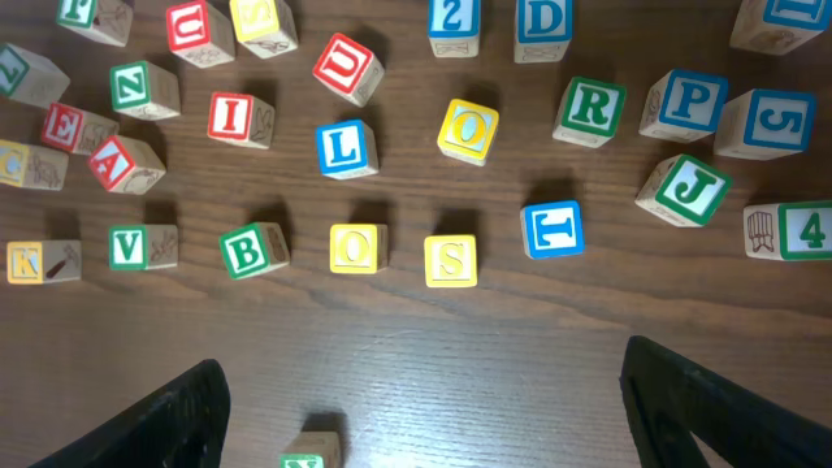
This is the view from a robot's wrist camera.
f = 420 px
From the end effector fingertips to the green-faced cube at [590, 109] it is 0.20 m.
The gripper's remaining advance to be level with the wooden block at [763, 131] is 0.15 m.
To center on the wooden block at [763, 131], the arm must translate right.
From the hand camera's perspective, the wooden block at [763, 131] is offset from the gripper centerline by 0.03 m up.
